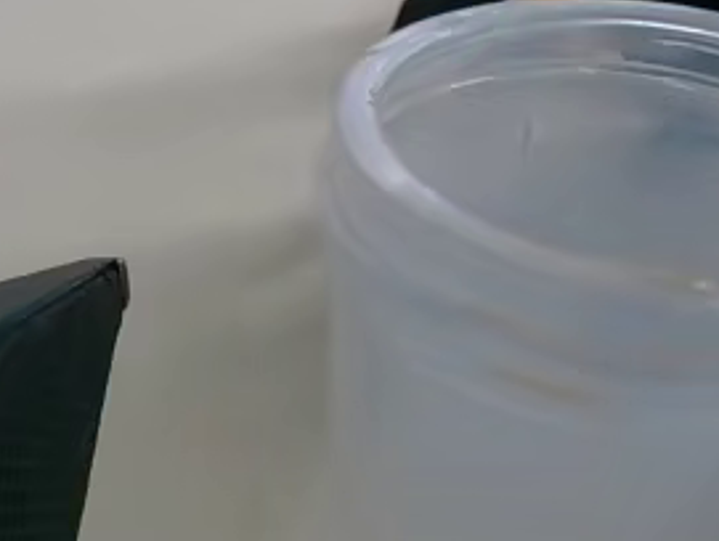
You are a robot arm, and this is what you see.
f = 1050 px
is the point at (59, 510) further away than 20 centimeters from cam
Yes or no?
No.
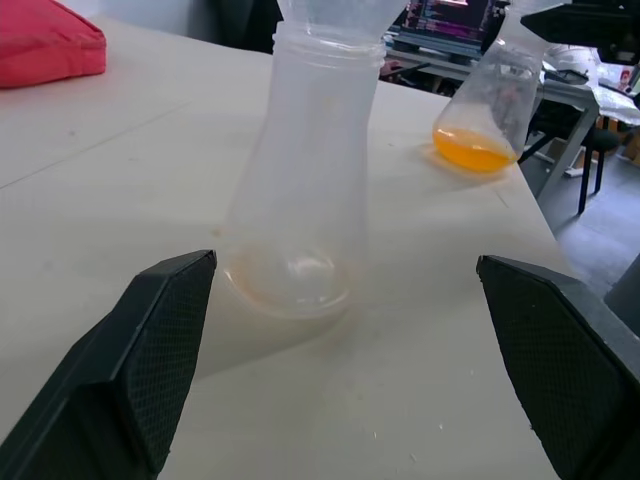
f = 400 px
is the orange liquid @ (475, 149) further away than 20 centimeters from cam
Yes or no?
Yes.
